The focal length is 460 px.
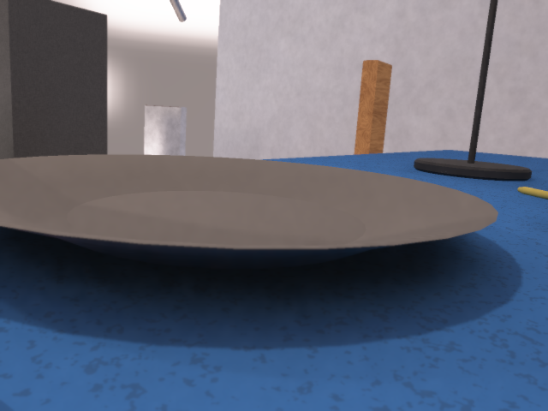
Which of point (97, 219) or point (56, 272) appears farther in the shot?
point (97, 219)

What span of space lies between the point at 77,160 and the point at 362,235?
19.1 centimetres

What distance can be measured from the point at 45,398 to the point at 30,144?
2.599 meters

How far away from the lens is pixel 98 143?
267.9cm

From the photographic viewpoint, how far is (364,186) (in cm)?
29.9

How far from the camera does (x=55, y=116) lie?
244.5 centimetres

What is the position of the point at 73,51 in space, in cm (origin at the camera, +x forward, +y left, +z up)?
(247.0, 107.6, 82.3)

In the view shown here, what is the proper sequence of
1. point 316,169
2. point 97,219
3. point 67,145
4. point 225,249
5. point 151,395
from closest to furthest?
1. point 151,395
2. point 225,249
3. point 97,219
4. point 316,169
5. point 67,145

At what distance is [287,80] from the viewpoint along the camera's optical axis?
4204 millimetres

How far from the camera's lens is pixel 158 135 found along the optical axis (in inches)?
136.73

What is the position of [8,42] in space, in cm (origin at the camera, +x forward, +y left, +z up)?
(220.7, 126.8, 78.1)

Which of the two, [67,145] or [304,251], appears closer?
[304,251]

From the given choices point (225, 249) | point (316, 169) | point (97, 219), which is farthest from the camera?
point (316, 169)

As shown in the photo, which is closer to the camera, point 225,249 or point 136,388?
point 136,388

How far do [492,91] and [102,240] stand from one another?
2.998 meters

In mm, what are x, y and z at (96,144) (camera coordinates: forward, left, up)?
(2671, 1029, 355)

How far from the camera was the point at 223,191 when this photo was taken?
12.21 inches

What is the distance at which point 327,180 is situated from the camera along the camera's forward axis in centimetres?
31.9

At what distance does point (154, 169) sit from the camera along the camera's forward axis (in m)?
0.321

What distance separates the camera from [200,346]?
108 mm

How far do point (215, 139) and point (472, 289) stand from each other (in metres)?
5.241

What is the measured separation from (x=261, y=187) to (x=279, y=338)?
20.9 centimetres

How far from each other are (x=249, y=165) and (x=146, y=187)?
0.277ft
